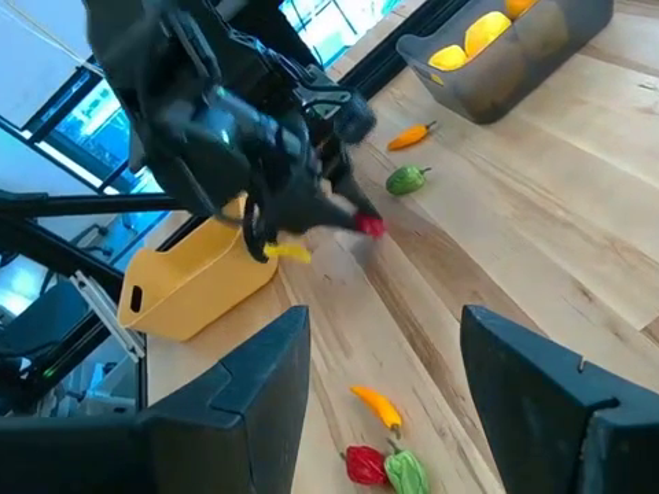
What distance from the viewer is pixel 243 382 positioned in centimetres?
6.9

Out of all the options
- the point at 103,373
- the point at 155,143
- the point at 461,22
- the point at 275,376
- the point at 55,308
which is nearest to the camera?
the point at 275,376

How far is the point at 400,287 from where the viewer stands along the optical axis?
417mm

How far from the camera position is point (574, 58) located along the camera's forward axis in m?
0.44

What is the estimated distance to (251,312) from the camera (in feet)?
1.75

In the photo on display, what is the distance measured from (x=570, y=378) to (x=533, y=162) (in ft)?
1.24

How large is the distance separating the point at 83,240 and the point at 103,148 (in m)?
0.81

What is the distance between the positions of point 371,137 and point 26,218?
44.9 cm

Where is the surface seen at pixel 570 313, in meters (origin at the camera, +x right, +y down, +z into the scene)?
(0.173, 0.048, 0.309)

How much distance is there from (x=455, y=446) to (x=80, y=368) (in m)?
2.40

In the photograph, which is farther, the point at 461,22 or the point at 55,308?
the point at 55,308

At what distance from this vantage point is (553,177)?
1.242 ft

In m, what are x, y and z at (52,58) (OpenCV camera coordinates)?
(-1.610, -1.101, 2.678)

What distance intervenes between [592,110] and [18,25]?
10.201ft

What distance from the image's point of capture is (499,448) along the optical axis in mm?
85

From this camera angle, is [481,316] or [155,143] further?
[155,143]

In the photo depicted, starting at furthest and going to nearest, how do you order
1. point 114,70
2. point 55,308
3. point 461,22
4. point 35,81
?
point 35,81 > point 55,308 > point 461,22 > point 114,70

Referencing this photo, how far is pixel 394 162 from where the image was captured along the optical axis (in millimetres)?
523

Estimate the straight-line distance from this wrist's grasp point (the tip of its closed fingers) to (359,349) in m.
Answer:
0.31

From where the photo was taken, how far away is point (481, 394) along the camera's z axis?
92 millimetres

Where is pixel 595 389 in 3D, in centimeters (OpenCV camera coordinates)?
(4.0, 2.1, 6.4)

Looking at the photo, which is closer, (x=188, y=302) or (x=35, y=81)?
(x=188, y=302)

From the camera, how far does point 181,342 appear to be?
0.58 metres

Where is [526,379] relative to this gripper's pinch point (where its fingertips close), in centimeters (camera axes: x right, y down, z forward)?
(1.7, 0.3, -3.5)

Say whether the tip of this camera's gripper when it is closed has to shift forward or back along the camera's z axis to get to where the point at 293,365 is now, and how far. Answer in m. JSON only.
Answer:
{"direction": "back", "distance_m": 0.026}

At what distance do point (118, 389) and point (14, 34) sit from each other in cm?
205.1

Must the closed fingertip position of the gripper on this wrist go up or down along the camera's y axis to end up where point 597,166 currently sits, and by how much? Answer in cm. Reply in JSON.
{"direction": "up", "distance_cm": 8.6}
